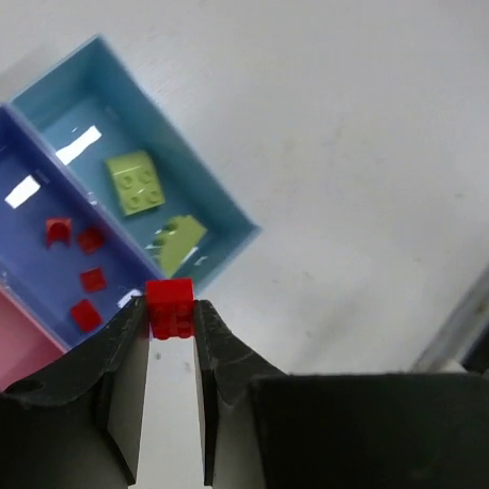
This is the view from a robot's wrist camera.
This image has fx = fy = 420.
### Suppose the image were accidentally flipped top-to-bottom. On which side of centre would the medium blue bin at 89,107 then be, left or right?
Left

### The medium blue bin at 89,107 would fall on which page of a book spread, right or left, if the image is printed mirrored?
Right

